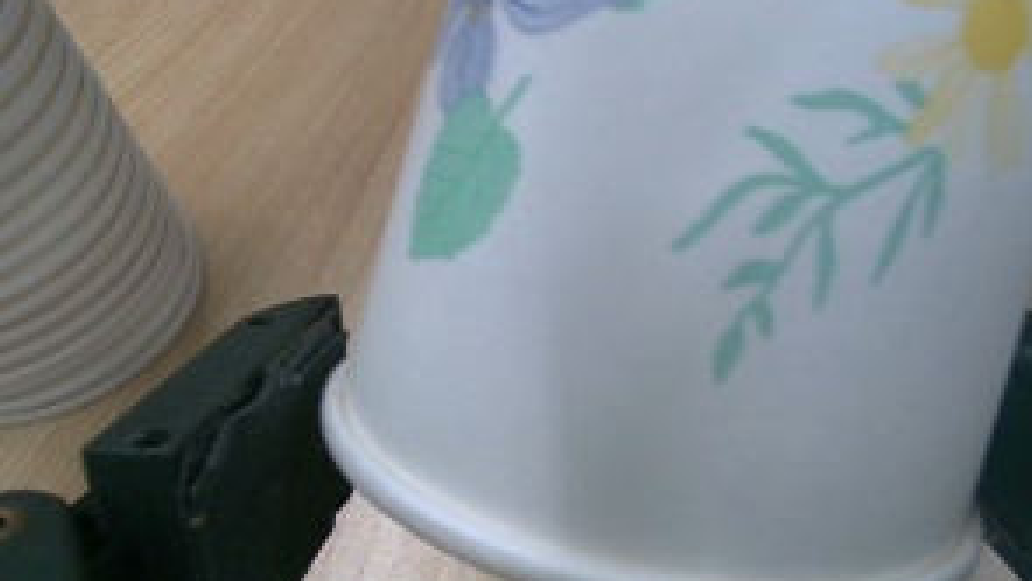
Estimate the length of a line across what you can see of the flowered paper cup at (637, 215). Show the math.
True size ≈ 5.9 cm
Endpoints: (409, 159), (1024, 310)
Apparent size = sqrt((1024 - 409)^2 + (310 - 159)^2) = 633 px
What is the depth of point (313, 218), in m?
0.203
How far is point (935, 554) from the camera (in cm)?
7.2
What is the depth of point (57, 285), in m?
0.146
